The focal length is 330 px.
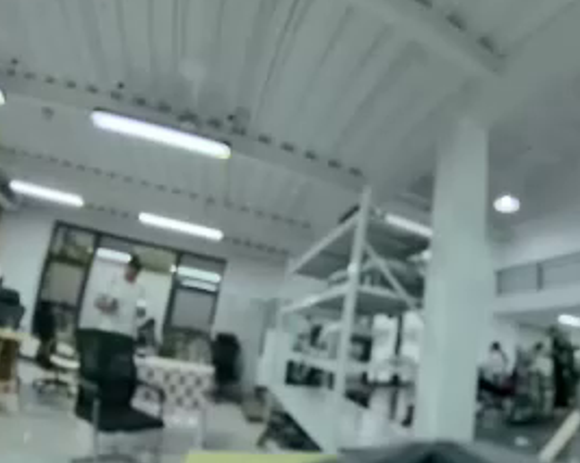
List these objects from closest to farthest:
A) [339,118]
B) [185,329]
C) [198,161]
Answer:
1. [339,118]
2. [198,161]
3. [185,329]

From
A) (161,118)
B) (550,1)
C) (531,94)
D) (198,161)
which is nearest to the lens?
(550,1)

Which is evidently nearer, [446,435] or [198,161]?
[446,435]

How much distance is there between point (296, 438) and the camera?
249.8 cm

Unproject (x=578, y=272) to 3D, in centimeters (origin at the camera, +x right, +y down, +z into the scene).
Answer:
(624.7, 76.1, 527.0)

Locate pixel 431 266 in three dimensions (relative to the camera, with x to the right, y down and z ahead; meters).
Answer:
(0.774, 0.186, 1.709)

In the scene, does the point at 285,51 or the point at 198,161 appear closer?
the point at 285,51

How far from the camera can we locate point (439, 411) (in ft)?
4.32

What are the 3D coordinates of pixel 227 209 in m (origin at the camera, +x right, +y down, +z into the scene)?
(-0.926, -0.320, 5.142)

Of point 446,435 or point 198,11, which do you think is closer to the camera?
point 446,435

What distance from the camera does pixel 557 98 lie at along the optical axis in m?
3.53

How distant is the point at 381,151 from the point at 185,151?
2.16 metres

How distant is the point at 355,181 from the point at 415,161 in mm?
817

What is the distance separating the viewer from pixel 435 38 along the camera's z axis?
151.0 cm

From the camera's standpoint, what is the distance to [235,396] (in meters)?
5.42

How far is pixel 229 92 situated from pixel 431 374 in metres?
2.57

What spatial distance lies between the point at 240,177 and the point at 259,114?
1334mm

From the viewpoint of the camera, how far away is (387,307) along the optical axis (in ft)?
6.80

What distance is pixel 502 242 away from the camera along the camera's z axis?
7.33 meters

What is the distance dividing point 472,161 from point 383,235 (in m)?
0.73

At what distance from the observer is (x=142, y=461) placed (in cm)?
233.9

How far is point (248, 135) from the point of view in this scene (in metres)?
3.25

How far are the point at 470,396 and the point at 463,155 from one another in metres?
1.41
